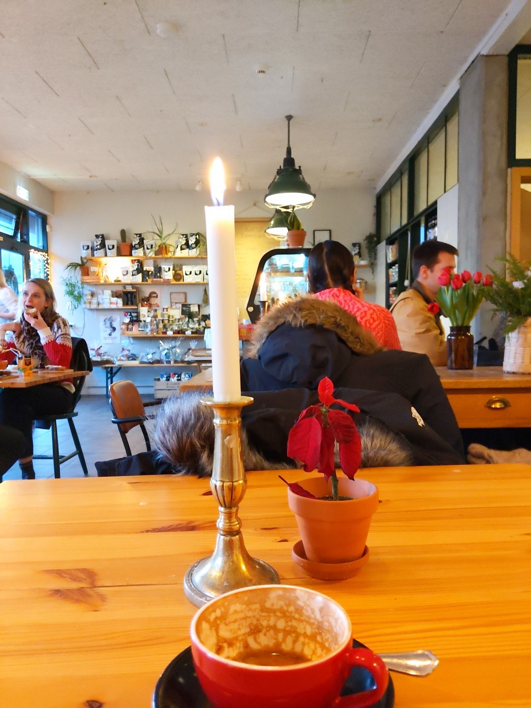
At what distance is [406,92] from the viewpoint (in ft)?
12.7

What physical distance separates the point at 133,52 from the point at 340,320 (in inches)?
117

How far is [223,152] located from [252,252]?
175 centimetres

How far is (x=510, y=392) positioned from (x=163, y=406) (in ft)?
4.81

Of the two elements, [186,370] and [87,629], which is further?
[186,370]

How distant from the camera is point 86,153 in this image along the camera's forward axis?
511 centimetres

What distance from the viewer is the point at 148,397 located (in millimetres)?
6582

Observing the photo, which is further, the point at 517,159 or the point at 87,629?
the point at 517,159

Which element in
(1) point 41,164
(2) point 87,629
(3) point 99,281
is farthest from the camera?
(3) point 99,281

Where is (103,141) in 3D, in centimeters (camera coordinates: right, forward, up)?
(-162, 477, 213)

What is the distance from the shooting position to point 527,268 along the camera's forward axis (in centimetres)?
203

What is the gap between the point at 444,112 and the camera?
157 inches

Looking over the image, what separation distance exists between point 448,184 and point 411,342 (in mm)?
2258

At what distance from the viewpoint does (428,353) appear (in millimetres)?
2311

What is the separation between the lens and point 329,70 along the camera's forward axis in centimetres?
352

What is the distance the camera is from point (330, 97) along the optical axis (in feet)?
12.9

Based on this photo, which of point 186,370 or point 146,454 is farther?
point 186,370

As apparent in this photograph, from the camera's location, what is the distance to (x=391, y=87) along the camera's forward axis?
12.4 feet

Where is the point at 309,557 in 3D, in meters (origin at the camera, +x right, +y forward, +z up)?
(0.05, 0.50, -0.21)

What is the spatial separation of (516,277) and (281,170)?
253 centimetres

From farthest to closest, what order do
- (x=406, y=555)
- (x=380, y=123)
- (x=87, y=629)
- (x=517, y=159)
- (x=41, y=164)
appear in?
(x=41, y=164) → (x=380, y=123) → (x=517, y=159) → (x=406, y=555) → (x=87, y=629)

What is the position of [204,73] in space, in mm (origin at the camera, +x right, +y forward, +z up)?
(-447, 3496, 2057)

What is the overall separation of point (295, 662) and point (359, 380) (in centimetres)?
96
